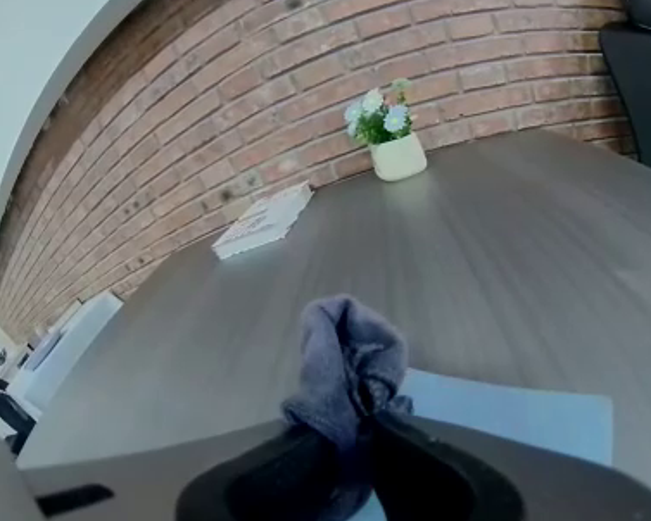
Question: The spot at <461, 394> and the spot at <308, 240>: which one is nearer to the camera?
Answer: spot at <461, 394>

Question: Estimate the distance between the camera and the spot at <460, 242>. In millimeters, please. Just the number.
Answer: 261

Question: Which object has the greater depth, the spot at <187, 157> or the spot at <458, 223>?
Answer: spot at <187, 157>

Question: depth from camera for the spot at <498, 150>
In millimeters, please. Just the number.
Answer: 450

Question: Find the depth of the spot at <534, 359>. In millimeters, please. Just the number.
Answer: 127

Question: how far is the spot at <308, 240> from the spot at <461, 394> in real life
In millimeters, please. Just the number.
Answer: 344

